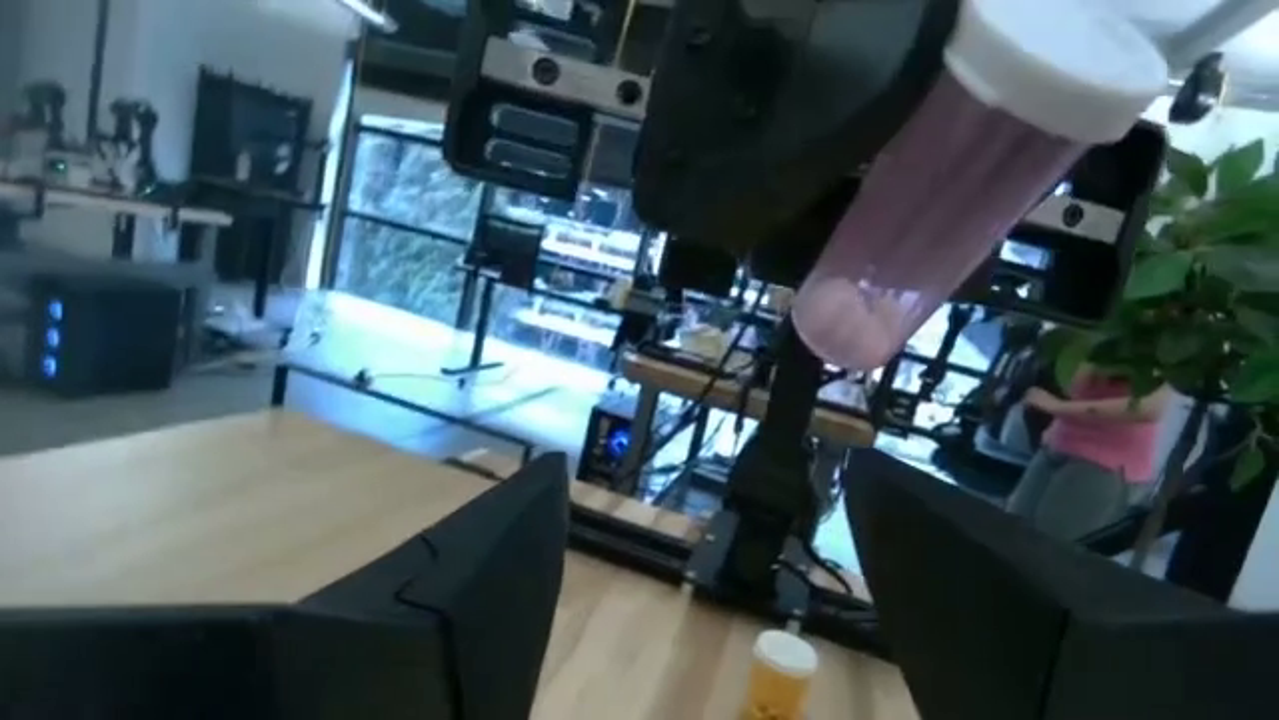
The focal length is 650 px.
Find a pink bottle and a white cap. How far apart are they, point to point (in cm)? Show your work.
Pink bottle: at (1054, 77), depth ≈ 8.0 cm
White cap: at (784, 651), depth ≈ 46.6 cm
Offset across the image ≈ 24.7 cm
Depth offset = 46.6 - 8.0 = 38.6 cm
Straight-line distance = sqrt(offset across the image^2 + depth offset^2) = sqrt(24.7^2 + 38.6^2) = 45.8 cm
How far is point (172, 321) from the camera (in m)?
2.92
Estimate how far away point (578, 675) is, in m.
0.49
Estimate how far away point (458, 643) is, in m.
0.06
